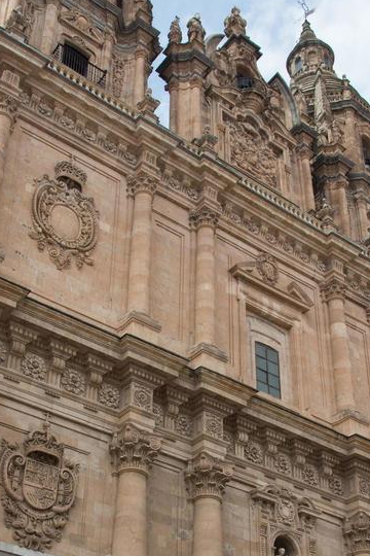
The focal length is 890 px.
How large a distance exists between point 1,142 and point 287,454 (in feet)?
30.2

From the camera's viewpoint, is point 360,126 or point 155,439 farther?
point 360,126

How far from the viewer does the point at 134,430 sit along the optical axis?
1689cm

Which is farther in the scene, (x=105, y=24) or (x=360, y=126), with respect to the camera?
(x=360, y=126)

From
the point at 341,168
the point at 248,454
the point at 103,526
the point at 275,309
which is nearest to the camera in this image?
the point at 103,526

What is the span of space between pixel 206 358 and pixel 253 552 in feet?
13.5

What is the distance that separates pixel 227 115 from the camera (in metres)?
26.3

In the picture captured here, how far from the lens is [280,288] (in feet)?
75.2

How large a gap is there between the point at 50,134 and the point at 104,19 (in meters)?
6.26

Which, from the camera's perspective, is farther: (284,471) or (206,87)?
(206,87)

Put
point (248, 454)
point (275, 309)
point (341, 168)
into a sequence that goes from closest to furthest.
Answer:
point (248, 454), point (275, 309), point (341, 168)

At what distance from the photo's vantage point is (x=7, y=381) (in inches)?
635

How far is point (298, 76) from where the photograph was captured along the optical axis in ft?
122

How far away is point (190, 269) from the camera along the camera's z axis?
69.4ft

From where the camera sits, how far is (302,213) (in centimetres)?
2512

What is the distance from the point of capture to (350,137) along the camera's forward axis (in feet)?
105

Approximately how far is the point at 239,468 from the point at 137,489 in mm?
3159

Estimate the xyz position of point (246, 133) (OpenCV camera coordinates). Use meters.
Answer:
(1.79, -4.22, 26.49)

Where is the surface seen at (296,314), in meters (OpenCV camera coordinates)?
(2.89, 0.95, 23.14)

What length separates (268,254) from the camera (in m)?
23.3

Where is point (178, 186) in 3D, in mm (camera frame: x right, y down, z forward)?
(-169, -2244, 22254)

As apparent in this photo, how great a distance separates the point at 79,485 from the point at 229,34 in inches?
707

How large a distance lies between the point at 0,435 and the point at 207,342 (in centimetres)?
555
